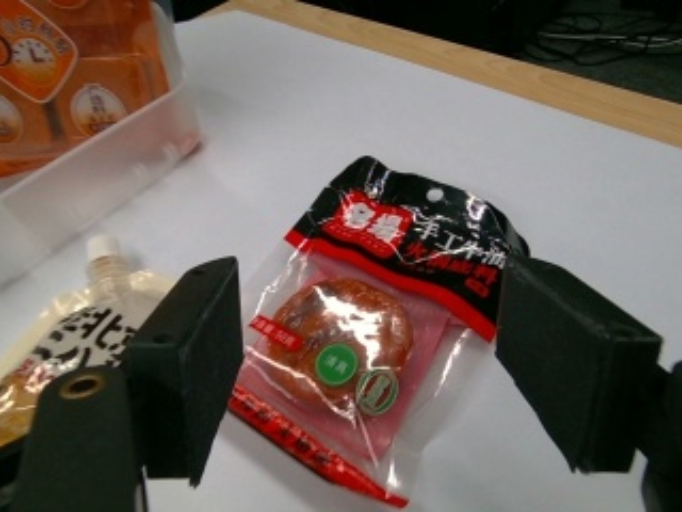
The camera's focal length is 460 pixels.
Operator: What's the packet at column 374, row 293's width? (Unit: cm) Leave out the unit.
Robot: 12
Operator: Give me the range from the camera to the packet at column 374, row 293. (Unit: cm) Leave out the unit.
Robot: 20
